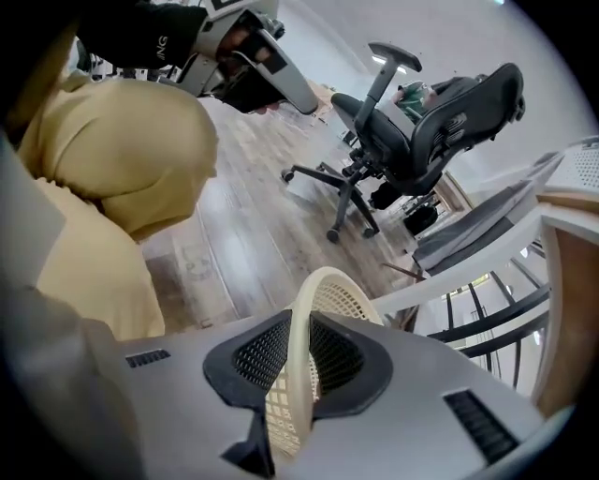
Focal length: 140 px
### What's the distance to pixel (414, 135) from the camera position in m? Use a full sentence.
From the lens, pixel (414, 135) is about 0.308 m away.

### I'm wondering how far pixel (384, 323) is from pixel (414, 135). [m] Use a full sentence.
The Euclidean distance from pixel (414, 135) to pixel (384, 323) measures 0.755 m.

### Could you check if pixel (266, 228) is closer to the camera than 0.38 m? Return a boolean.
False

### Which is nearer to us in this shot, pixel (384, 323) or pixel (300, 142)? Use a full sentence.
In the comparison between pixel (384, 323) and pixel (300, 142), the closer to the camera is pixel (384, 323).

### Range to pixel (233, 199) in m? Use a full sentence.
Looking through the camera, pixel (233, 199) is about 0.500 m away.

